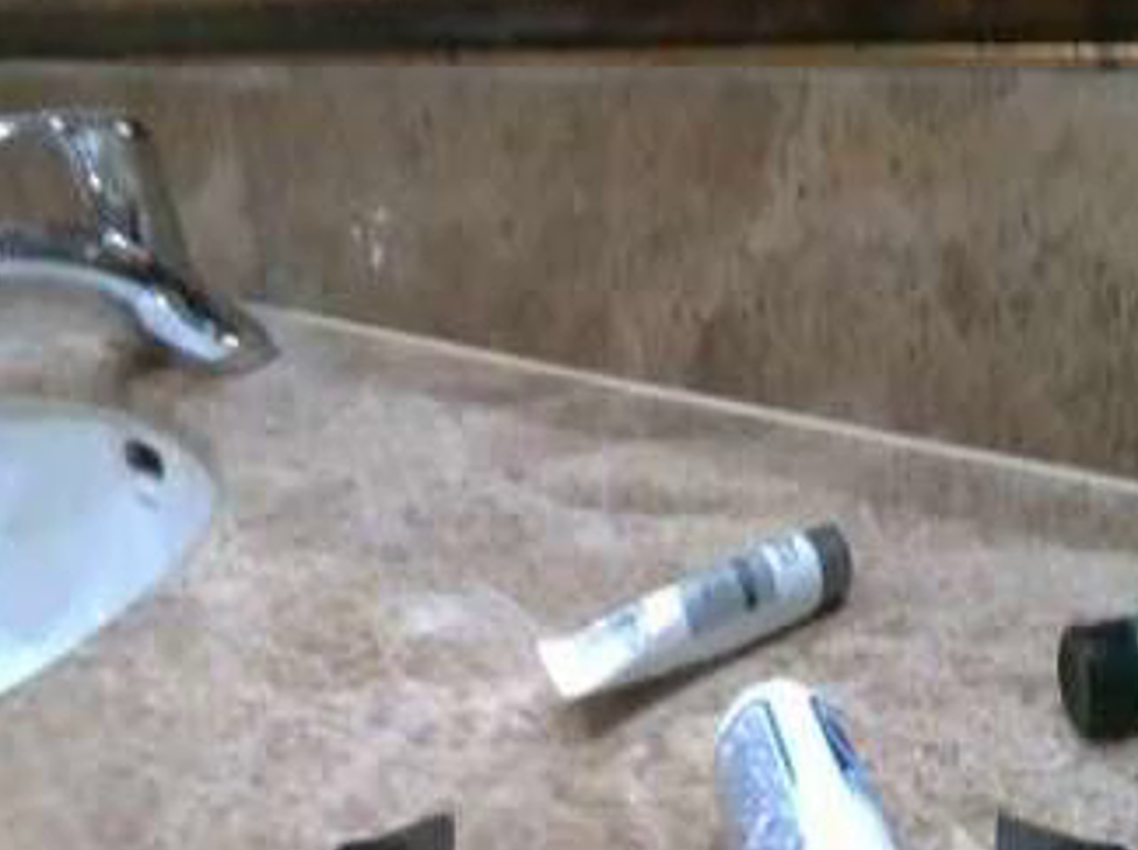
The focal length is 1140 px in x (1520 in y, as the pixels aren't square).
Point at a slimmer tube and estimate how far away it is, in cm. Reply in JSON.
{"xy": [691, 610], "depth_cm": 38.5}
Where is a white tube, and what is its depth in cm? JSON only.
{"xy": [807, 837], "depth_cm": 26.4}
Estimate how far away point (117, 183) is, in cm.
69.1
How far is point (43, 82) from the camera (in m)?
0.93
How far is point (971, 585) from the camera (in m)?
0.42
